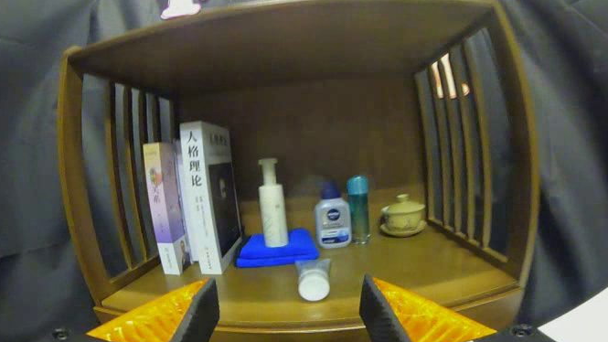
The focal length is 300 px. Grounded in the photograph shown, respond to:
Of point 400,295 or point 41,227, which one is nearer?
point 400,295

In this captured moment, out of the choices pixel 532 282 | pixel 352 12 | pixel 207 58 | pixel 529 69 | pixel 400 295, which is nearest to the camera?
pixel 400 295

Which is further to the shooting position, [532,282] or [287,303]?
[532,282]

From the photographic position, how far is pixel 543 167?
828 mm

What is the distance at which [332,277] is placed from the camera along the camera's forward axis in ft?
1.359

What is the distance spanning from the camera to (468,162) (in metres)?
0.423

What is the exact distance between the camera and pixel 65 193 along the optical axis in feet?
0.952

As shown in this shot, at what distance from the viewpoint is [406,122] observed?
641 mm

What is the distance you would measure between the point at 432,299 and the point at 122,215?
0.458 m

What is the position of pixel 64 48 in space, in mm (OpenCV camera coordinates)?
(-921, -542, 779)

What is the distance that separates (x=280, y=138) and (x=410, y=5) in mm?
431

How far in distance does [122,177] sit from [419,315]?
0.503 metres

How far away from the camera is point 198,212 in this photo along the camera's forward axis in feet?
1.439

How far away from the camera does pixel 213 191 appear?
0.464 metres

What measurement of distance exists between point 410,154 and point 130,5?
138.2cm

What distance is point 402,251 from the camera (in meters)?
0.482

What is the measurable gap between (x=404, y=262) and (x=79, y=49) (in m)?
0.605

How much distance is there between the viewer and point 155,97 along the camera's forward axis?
1.812ft

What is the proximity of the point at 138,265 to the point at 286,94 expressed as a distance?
50.2cm

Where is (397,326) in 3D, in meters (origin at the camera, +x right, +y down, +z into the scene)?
(0.036, 0.067, 0.095)

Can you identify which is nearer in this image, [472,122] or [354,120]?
[472,122]

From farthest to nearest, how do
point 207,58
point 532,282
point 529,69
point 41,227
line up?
point 529,69 → point 532,282 → point 41,227 → point 207,58

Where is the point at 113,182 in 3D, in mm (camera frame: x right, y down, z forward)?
(-294, 22, 399)
